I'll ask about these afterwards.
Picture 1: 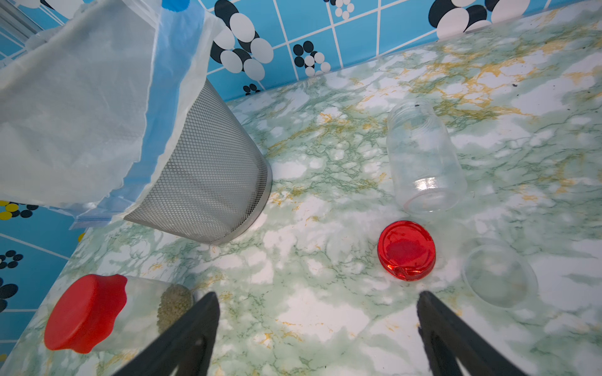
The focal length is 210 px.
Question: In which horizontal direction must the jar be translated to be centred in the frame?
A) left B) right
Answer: B

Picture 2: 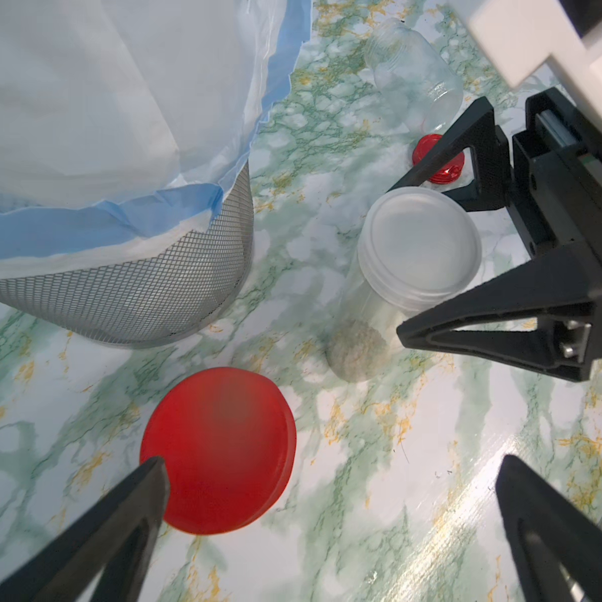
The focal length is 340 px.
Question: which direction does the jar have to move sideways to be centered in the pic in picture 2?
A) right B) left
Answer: B

